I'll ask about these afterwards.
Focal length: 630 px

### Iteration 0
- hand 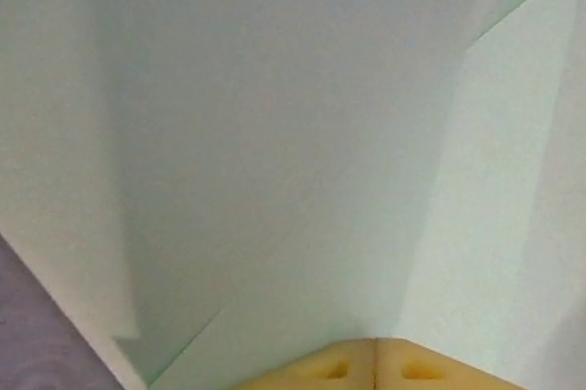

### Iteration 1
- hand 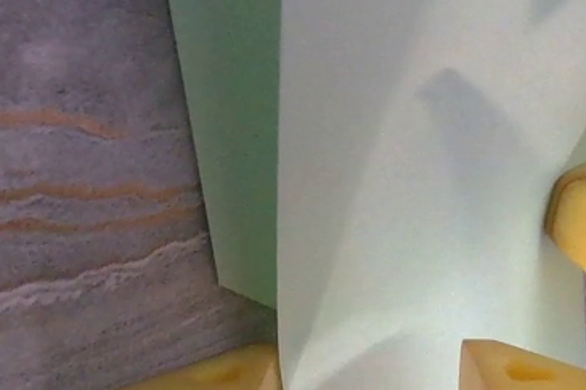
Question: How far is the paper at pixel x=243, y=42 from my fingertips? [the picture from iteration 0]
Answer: The distance from the fingertips to the paper at pixel x=243, y=42 is 5.2 centimeters.

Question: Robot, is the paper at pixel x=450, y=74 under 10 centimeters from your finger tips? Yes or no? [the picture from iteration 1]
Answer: Yes.

